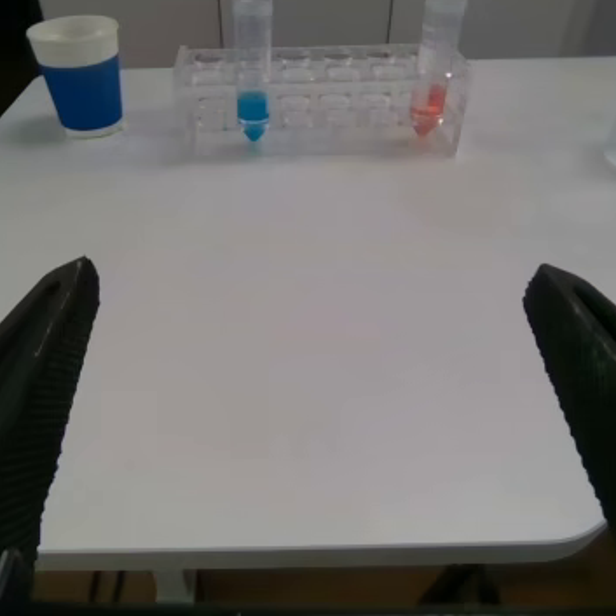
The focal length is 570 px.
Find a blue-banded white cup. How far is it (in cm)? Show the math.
Location: (72, 41)
Endpoints: (46, 78), (119, 75)
Size in the image = √((119 − 46)² + (78 − 75)²) = 73 px
Actual size ≈ 6.3 cm
Depth = focal length × actual size / size in the image = 570 × 6.3 / 73 = 49.2 cm
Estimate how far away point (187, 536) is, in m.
0.234
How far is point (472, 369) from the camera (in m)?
0.300
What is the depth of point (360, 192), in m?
0.441
